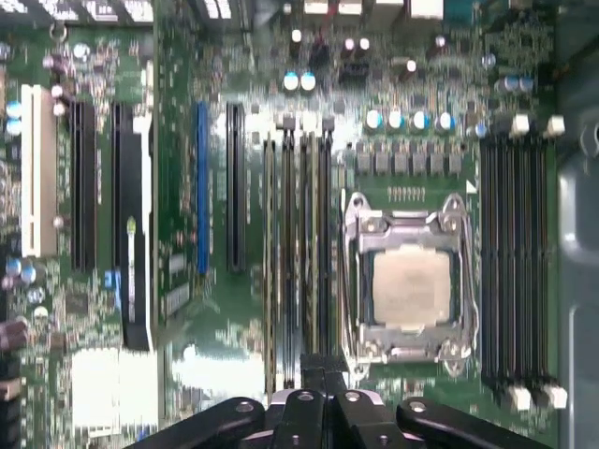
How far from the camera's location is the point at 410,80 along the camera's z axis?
211mm

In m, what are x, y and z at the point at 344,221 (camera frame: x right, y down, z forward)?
(0.026, -0.005, 0.207)

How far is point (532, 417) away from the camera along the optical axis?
0.702ft

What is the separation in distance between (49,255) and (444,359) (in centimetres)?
22.5

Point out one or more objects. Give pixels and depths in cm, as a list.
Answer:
- processor socket (410, 286): 20.3 cm

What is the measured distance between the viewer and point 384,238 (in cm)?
20.4

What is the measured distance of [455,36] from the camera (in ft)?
0.700

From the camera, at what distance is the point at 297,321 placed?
8.05 inches

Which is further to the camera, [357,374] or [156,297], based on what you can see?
[357,374]

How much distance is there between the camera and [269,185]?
20.4 centimetres

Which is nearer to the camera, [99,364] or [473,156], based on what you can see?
[99,364]

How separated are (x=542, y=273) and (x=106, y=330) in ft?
0.812

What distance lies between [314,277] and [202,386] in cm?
8.6

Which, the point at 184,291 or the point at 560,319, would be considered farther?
the point at 560,319

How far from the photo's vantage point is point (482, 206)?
21.2 centimetres

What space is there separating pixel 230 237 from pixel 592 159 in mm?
200

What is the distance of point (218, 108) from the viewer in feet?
0.672

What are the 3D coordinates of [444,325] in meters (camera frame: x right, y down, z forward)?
(0.081, 0.053, 0.205)
